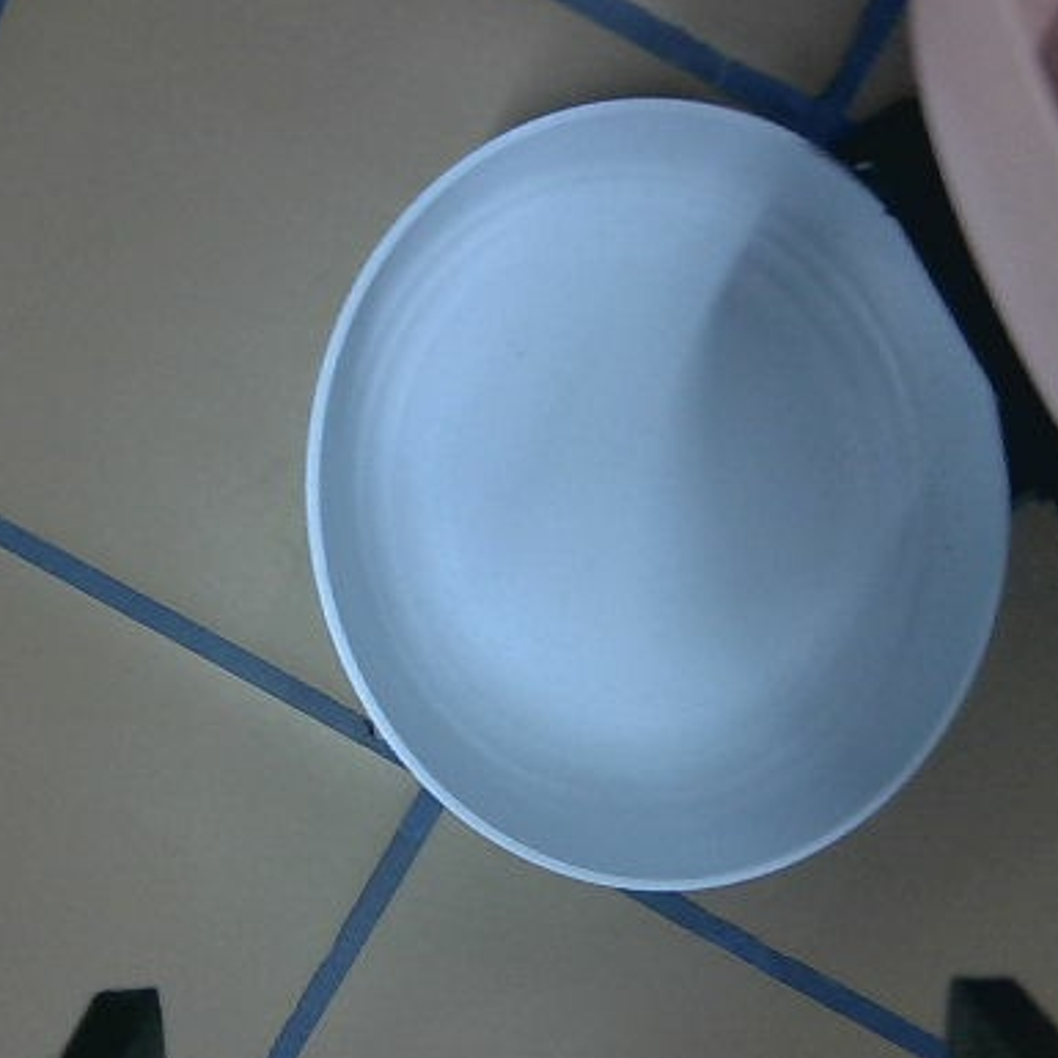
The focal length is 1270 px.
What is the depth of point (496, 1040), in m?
0.452
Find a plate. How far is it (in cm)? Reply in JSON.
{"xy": [655, 482], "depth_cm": 37.1}
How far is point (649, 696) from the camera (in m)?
0.376
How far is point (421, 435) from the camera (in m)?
0.360
